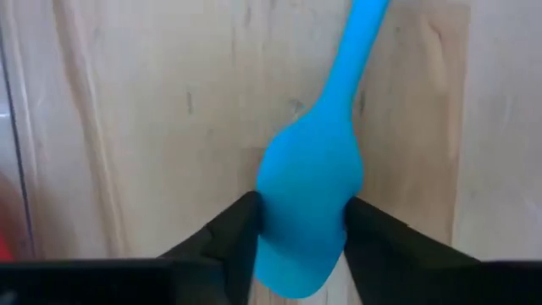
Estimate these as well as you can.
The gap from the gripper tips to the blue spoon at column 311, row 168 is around 2 centimeters.
